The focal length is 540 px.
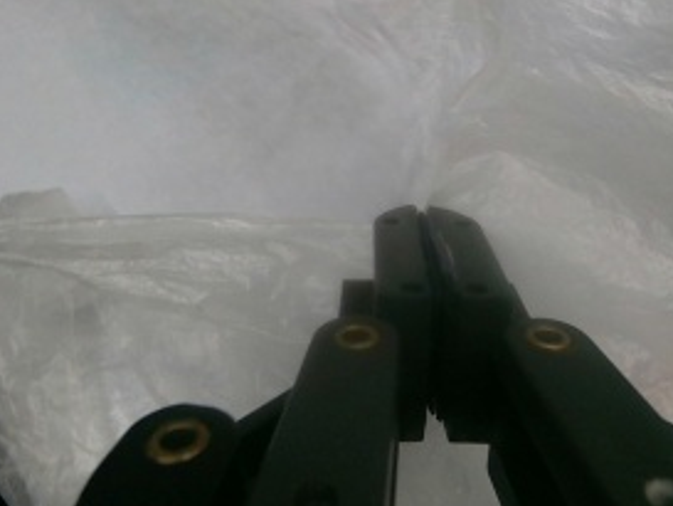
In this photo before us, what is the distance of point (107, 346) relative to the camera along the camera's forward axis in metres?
0.107

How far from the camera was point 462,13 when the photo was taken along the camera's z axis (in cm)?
18.1

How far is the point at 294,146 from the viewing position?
6.07 inches

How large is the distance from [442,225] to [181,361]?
5.8cm

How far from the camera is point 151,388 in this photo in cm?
10.7

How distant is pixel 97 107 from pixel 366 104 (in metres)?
0.080

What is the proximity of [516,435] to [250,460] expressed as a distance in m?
0.033

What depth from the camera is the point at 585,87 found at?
16.1cm

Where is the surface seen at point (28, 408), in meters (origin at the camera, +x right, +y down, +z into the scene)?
(-0.055, 0.028, 0.102)

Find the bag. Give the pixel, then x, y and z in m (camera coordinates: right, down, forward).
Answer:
[228,90], at (-0.033, -0.050, 0.166)

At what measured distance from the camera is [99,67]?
173 millimetres

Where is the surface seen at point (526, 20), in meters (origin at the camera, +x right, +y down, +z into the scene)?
(0.065, -0.080, 0.177)

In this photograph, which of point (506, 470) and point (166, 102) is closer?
point (506, 470)

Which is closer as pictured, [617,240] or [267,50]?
[617,240]

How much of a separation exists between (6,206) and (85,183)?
20 mm

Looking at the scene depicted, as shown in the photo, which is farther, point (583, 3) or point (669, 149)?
point (583, 3)

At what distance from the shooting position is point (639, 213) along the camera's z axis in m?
0.141

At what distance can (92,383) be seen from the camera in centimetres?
10.4
